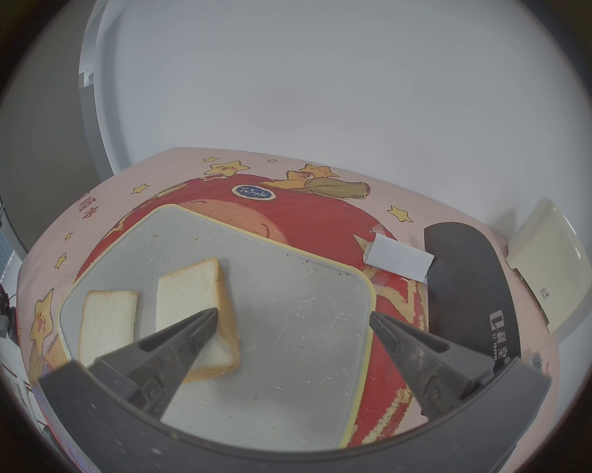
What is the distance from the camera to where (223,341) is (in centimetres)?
7.4

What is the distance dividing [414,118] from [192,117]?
52.7cm

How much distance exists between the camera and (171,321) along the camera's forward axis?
7.9 centimetres

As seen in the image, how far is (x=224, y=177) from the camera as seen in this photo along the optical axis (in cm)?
24.3

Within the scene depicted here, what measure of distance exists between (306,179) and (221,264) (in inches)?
7.69

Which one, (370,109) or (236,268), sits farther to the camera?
(370,109)

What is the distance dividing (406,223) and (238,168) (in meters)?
0.293

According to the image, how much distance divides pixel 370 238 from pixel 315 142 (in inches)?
9.61

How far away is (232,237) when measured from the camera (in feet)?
0.473

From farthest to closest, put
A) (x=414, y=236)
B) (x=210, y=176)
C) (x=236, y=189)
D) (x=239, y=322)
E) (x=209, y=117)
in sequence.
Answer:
(x=209, y=117) > (x=210, y=176) > (x=236, y=189) > (x=414, y=236) > (x=239, y=322)

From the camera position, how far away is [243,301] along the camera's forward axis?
103 mm

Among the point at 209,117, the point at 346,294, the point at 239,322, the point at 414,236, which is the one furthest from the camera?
the point at 209,117

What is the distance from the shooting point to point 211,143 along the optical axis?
14.49 inches

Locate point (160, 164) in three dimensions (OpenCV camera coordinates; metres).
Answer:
(-0.322, -0.174, 0.293)

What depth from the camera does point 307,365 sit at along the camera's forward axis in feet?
0.252

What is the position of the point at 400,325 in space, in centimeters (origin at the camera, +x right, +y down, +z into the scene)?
(5.6, 4.8, 7.0)

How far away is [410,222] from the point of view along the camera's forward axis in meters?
0.201

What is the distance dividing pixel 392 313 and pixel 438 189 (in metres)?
0.329

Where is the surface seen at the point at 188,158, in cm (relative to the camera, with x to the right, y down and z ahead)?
(-25.7, -19.0, 31.8)

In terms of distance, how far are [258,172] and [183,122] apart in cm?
35.2

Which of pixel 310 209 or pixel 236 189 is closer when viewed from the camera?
pixel 310 209

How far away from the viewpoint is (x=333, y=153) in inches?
12.03

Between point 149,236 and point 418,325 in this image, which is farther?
point 149,236
